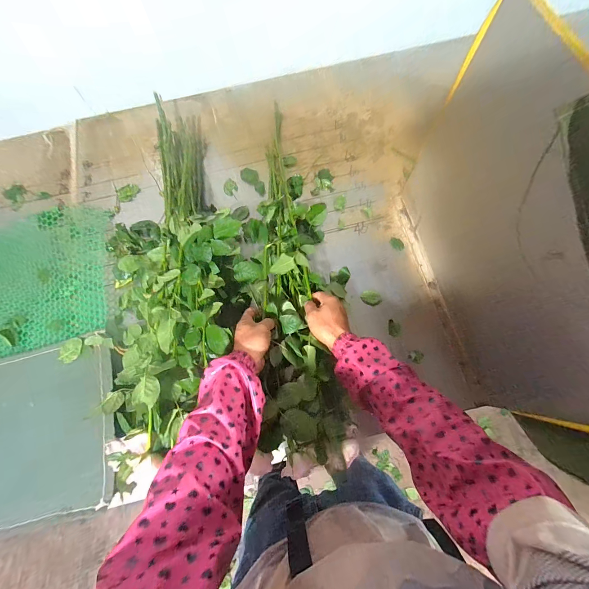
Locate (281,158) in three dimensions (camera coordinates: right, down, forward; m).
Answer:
(-0.034, -0.354, 0.721)

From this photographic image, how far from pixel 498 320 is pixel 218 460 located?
0.524 metres

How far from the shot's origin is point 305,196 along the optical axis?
0.699 meters

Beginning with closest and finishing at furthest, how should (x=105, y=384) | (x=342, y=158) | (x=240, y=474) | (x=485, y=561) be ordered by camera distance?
(x=485, y=561) → (x=240, y=474) → (x=105, y=384) → (x=342, y=158)

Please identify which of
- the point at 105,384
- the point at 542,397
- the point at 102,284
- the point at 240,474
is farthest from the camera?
the point at 102,284

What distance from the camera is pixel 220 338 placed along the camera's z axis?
19.54 inches

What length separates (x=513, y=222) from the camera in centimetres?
44.3

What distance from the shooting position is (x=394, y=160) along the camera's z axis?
0.701m

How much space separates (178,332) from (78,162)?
1.970 ft

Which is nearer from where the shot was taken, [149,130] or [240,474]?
[240,474]

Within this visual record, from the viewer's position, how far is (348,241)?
2.184 ft

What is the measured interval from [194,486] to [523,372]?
54.8 centimetres

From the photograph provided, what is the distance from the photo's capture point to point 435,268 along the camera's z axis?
60.7cm

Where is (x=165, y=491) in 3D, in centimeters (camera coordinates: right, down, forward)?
(-13.5, 20.6, 29.1)

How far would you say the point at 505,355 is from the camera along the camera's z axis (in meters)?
0.513

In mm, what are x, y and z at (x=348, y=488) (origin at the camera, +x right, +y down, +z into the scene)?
(115, 414, 595)

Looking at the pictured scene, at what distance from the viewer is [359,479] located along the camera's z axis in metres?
0.607

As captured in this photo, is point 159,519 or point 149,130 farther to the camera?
point 149,130

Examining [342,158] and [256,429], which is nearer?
[256,429]

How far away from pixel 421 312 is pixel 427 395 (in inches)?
11.20

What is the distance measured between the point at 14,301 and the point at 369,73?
107.9cm

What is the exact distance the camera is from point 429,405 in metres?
0.360

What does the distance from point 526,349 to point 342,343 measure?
1.062ft
